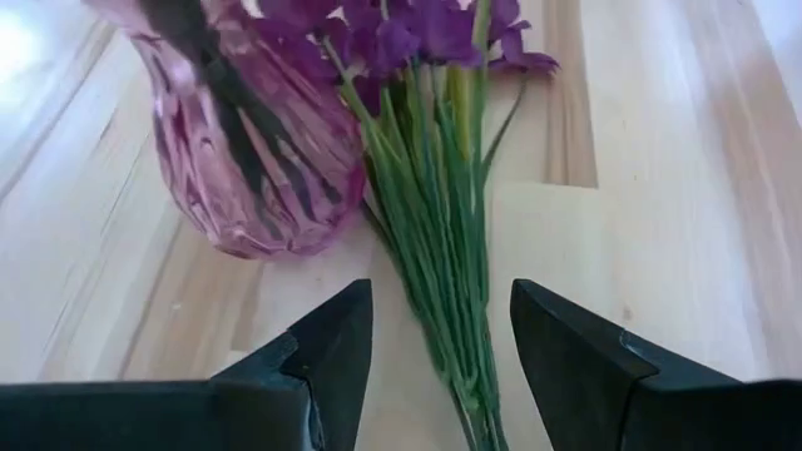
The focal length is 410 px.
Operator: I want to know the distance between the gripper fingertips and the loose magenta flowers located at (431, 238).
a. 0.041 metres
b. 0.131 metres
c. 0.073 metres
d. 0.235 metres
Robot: a
